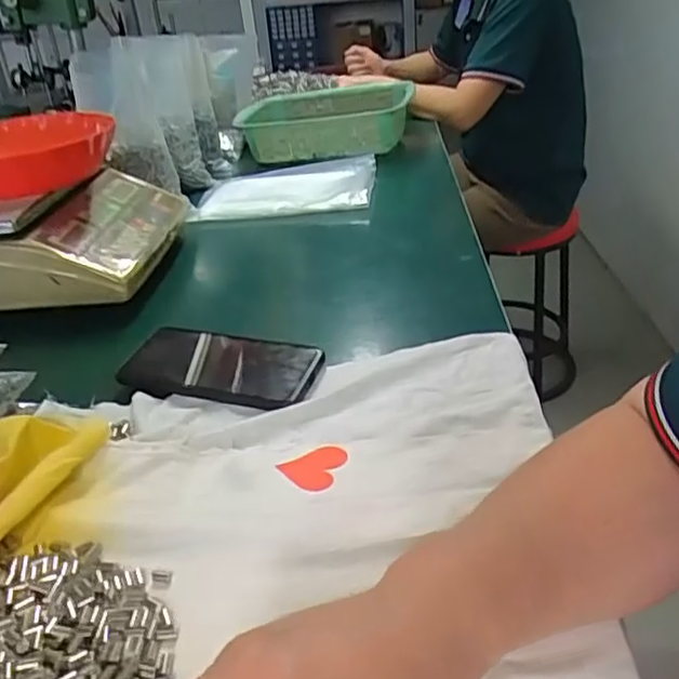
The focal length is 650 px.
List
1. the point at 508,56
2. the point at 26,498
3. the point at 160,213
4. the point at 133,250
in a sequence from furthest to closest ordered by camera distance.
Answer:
the point at 508,56 > the point at 160,213 > the point at 133,250 > the point at 26,498

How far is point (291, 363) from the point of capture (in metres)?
0.535

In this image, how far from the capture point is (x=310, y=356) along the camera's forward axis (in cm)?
53.9

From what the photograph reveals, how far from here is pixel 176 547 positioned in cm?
38.5

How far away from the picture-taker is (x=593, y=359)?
183.3 cm

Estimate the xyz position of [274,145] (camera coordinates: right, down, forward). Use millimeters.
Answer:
(-107, -317, 1068)

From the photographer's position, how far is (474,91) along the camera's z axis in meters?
1.188

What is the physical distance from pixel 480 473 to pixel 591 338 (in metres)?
1.566

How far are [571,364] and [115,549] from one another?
1604 millimetres

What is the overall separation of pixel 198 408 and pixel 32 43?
3.945 ft

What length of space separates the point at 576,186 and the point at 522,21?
1.524ft

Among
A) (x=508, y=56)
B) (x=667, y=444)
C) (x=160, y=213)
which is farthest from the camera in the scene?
(x=508, y=56)

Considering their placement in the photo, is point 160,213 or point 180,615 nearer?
point 180,615

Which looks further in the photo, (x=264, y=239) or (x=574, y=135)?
(x=574, y=135)

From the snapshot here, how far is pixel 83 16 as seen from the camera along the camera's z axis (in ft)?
4.547

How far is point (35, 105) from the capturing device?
1.475 m

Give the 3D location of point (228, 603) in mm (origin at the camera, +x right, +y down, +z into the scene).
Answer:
(-59, 141, 348)

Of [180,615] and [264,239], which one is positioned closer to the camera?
[180,615]

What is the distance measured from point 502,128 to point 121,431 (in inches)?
42.31

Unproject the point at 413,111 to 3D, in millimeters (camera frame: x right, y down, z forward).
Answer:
(133, -409, 1175)

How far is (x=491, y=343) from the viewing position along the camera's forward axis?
1.798 ft

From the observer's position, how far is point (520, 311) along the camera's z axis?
6.090 feet

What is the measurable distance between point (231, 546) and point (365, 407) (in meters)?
0.156
